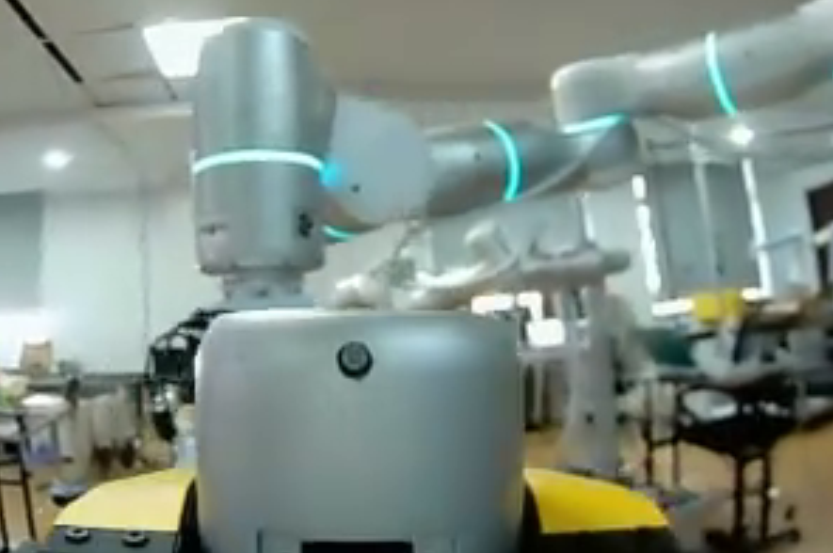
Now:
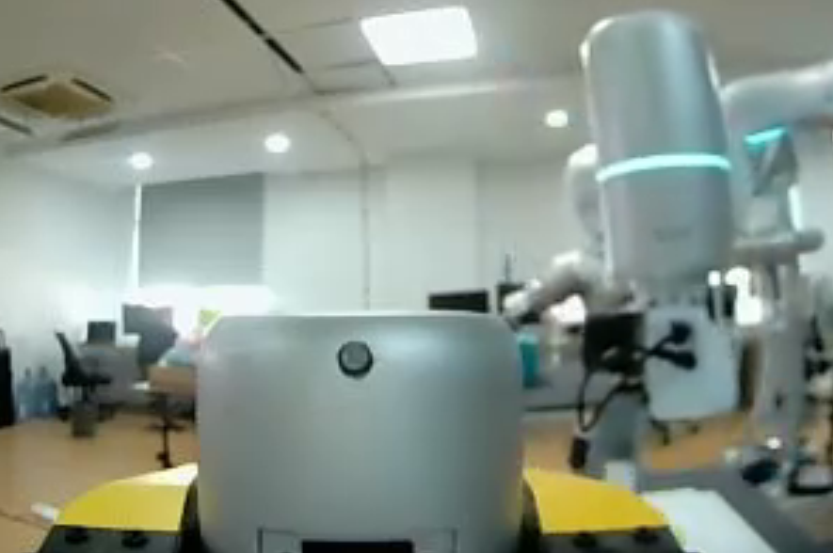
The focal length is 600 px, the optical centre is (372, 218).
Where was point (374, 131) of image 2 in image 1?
[153, 148]
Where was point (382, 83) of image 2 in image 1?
[163, 97]
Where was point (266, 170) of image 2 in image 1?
[45, 188]
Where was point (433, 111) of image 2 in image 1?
hidden
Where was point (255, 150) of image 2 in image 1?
[35, 166]
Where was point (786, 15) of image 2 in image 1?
[590, 40]
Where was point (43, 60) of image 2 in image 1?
out of view
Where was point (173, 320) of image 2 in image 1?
out of view
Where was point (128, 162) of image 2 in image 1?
out of view
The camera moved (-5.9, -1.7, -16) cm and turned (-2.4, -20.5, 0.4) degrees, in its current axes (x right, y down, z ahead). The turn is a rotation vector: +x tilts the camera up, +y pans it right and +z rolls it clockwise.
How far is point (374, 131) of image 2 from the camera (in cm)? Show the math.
In image 1: (153, 148)
Lens distortion: too large to triangulate
Estimated depth ≈ 486.4 cm
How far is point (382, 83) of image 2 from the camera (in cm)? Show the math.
In image 1: (163, 97)
Lens distortion: too large to triangulate
Estimated depth ≈ 417.1 cm
